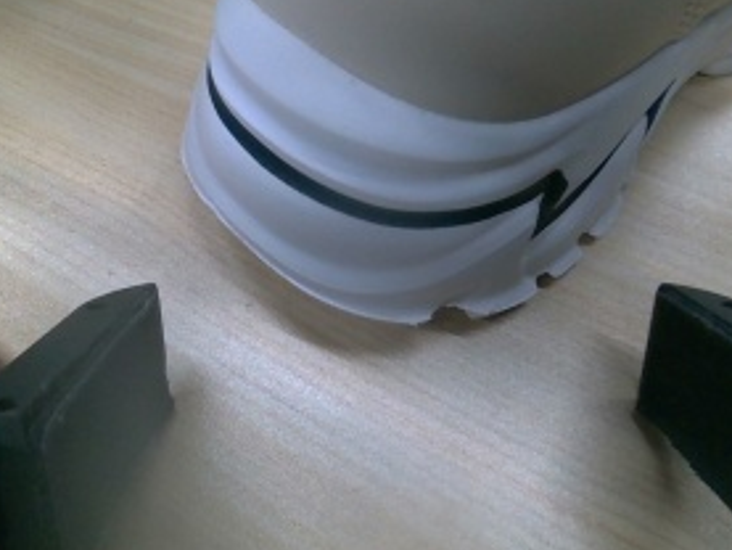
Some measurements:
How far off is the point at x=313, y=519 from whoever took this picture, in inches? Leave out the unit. 3.6
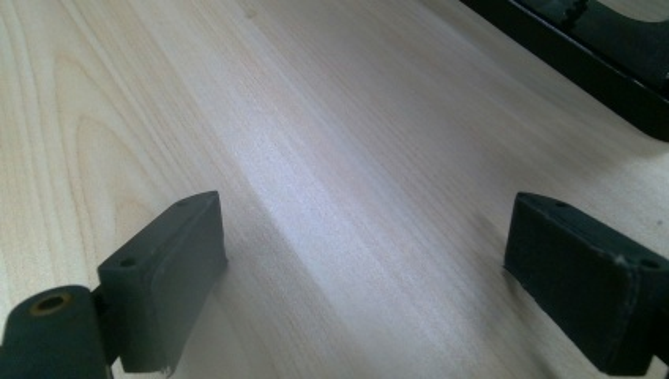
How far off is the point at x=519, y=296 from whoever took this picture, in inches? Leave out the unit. 3.8
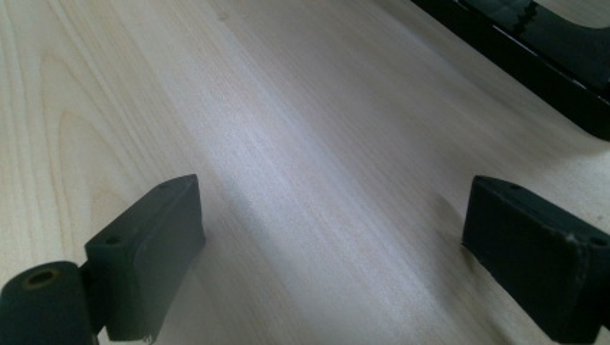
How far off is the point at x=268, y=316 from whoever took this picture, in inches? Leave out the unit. 3.6
